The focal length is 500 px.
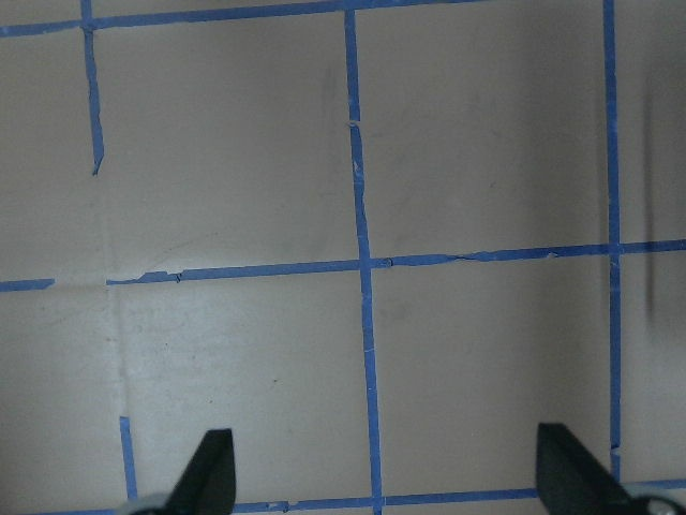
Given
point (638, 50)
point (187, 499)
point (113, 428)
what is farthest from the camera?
point (113, 428)

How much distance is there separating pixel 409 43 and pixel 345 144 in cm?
10.9

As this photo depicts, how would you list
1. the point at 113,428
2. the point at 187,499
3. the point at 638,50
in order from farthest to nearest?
the point at 113,428 → the point at 638,50 → the point at 187,499

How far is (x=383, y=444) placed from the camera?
0.497m

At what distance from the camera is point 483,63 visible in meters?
0.462

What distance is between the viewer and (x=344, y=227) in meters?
0.477

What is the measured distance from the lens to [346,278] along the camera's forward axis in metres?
0.482

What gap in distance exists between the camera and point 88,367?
0.492 metres

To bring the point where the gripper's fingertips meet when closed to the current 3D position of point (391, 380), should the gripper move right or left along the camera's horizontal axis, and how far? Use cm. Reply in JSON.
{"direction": "right", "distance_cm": 3.4}

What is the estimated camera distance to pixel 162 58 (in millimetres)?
464

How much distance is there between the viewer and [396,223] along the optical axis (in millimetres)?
476

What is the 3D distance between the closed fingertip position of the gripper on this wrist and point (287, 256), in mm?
332

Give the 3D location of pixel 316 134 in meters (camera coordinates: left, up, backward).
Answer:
(0.027, 0.116, -0.469)

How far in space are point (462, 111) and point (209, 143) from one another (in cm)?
23.9

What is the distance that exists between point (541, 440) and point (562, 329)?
0.379 metres

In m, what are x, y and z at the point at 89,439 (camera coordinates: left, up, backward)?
(0.256, -0.182, -0.498)

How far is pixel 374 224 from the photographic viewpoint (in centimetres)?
47.7

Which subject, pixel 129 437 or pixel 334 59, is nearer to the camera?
pixel 334 59

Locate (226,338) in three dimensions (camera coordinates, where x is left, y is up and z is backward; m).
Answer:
(0.116, -0.079, -0.488)

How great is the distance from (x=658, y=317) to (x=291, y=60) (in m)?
0.429

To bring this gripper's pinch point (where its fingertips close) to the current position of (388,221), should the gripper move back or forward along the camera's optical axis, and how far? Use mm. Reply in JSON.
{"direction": "forward", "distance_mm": 316}

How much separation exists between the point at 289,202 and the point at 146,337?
194mm

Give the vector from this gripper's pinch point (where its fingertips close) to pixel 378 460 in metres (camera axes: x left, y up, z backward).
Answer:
(-0.022, -0.145, -0.338)

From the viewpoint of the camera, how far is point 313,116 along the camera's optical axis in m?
0.468

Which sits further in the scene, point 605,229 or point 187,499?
point 605,229

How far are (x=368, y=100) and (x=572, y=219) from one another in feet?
0.737
